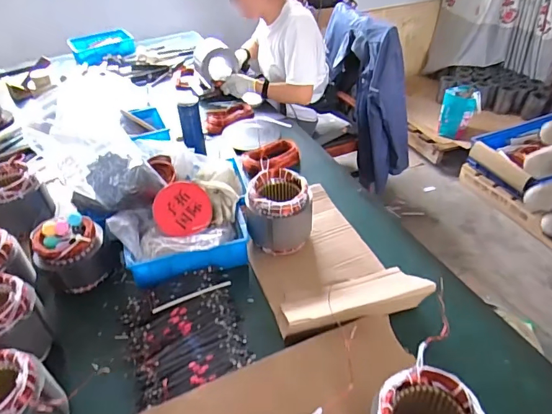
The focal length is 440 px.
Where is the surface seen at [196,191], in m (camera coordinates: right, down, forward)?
(-0.191, -0.037, 1.052)

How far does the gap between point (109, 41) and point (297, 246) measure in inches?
74.95

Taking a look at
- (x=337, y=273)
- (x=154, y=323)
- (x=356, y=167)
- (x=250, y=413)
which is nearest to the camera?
(x=250, y=413)

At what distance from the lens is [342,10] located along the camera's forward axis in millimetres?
2284

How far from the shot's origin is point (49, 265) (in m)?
0.96

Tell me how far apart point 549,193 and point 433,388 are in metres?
0.47

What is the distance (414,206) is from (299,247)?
5.775 ft

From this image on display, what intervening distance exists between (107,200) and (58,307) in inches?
10.88

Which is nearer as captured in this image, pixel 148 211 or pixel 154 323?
pixel 154 323

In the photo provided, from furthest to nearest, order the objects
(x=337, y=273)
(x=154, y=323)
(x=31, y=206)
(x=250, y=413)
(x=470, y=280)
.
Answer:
(x=470, y=280)
(x=31, y=206)
(x=337, y=273)
(x=154, y=323)
(x=250, y=413)

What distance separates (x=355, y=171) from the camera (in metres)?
2.49

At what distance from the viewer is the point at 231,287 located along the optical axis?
39.50 inches

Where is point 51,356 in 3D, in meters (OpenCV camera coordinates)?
(-0.470, 0.313, 0.910)

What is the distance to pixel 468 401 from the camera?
2.017ft

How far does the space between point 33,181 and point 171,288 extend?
1.643ft

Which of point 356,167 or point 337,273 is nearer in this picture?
point 337,273

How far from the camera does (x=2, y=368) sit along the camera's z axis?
0.73 meters

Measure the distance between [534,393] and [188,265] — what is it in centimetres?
72.8

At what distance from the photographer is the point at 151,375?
824 millimetres

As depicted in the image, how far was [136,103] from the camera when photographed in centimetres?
172.4

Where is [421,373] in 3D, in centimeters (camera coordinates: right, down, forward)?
(22.0, 25.2, 65.8)

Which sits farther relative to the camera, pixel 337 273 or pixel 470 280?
pixel 470 280

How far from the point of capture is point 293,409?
793 millimetres
